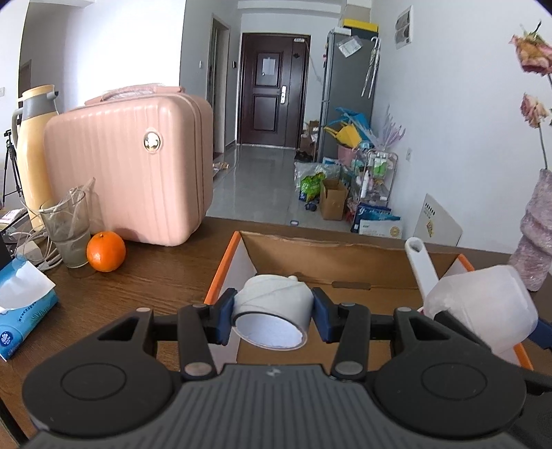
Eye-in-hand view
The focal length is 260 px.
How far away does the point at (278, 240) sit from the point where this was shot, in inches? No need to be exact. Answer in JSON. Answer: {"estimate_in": 13}
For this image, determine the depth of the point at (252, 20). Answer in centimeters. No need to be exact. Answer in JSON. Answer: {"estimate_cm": 332}
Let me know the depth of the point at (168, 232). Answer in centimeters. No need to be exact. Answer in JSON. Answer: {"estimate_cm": 37}
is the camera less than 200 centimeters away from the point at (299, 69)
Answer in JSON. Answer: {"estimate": false}
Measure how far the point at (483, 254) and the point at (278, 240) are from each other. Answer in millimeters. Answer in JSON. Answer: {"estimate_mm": 489}
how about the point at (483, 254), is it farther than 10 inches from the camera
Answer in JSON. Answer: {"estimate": true}
